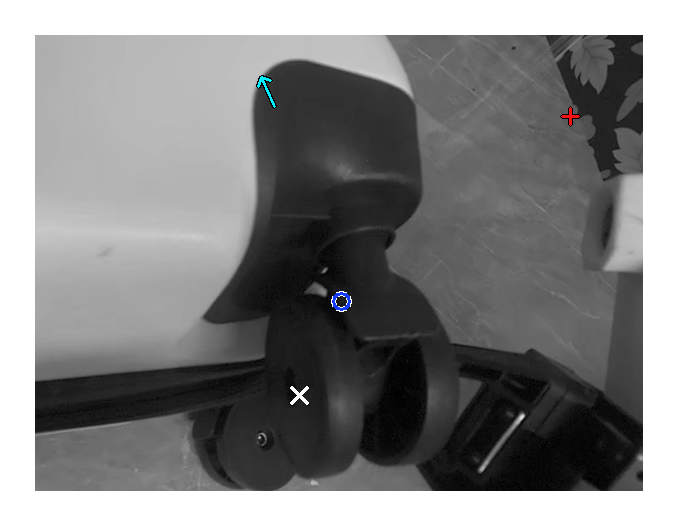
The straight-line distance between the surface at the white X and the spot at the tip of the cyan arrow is 0.09 metres.
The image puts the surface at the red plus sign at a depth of 0.67 metres.
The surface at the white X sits 0.14 metres from the camera.
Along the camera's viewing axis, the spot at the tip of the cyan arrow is 0.13 metres out.
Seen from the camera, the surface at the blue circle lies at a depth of 0.14 metres.
